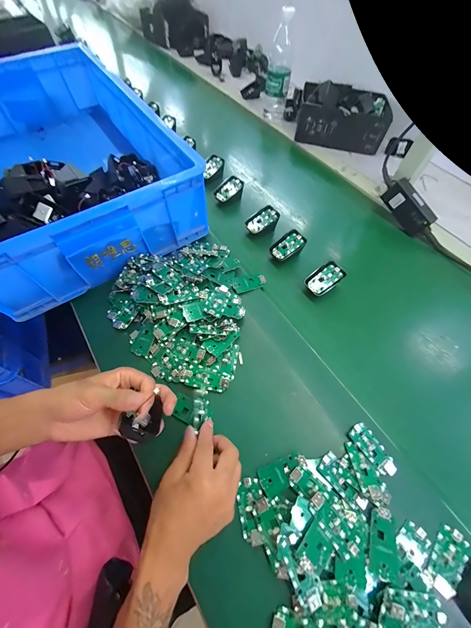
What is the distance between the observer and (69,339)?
78.3 cm

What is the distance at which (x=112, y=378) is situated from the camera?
0.943ft

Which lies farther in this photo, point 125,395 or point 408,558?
point 408,558

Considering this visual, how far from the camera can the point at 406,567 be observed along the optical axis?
0.28 m

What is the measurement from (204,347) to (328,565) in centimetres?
29.2

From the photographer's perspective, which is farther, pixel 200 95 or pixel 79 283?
pixel 200 95

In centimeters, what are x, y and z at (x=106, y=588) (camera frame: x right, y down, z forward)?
(-14.1, 30.1, 27.2)

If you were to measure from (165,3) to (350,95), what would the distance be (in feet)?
3.18

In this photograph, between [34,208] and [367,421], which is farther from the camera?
[34,208]

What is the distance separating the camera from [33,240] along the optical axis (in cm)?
33.4

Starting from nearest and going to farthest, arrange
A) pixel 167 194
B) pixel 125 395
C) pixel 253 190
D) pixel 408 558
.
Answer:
pixel 125 395, pixel 408 558, pixel 167 194, pixel 253 190

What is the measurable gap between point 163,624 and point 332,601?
0.563 feet

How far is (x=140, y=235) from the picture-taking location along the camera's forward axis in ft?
1.43

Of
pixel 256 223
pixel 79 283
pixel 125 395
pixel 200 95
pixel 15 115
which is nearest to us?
pixel 125 395

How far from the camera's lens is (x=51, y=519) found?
31.9cm

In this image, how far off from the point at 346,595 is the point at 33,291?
0.56 metres

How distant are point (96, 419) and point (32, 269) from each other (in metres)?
0.24

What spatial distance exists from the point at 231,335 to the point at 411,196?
1.594 feet

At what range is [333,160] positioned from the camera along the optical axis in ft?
2.27

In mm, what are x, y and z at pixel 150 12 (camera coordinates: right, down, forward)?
(-389, -1378, 1135)

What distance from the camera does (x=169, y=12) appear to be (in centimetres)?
105.7

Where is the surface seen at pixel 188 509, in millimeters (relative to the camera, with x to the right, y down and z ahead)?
(-47, 196, 250)

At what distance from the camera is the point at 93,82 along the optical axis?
69.0cm
